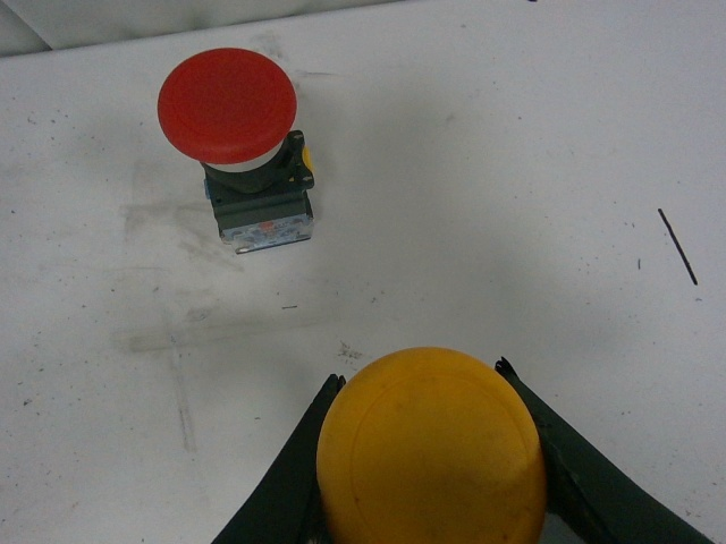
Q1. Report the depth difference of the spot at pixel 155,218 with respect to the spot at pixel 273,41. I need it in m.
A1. -0.032 m

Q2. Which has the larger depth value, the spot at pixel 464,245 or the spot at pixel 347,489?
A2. the spot at pixel 464,245

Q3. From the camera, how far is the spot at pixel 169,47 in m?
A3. 0.220 m

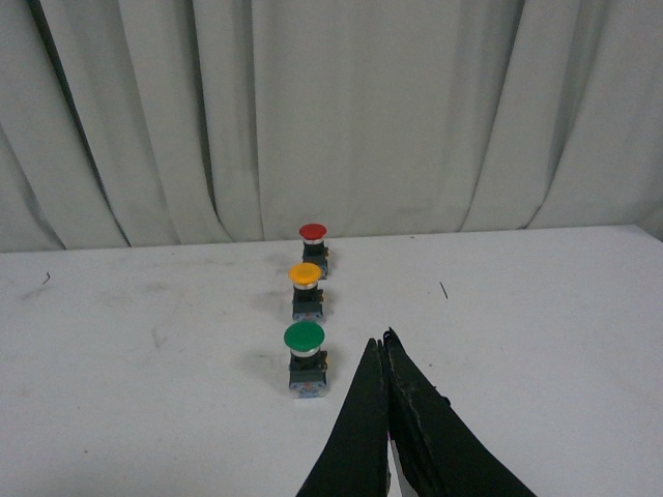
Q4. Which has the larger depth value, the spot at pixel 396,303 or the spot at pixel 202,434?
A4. the spot at pixel 396,303

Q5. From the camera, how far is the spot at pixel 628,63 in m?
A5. 0.542 m

